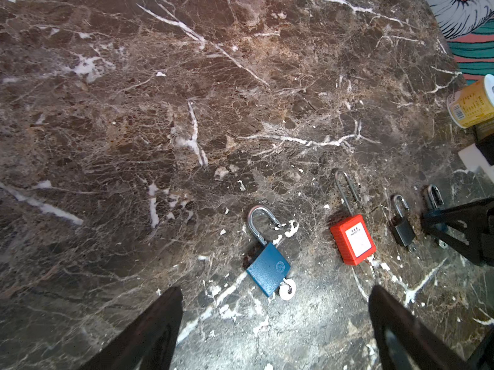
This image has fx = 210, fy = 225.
How far does the hand have to reach forward to get level with the key at <287, 289>? Measure in mm.
=> For the fingertips to be even with the key at <287, 289>, the arm must advance 83 millimeters.
The key at <287, 289>, left of the hand or right of it?
=> To line up with the key at <287, 289>, the gripper must shift right.
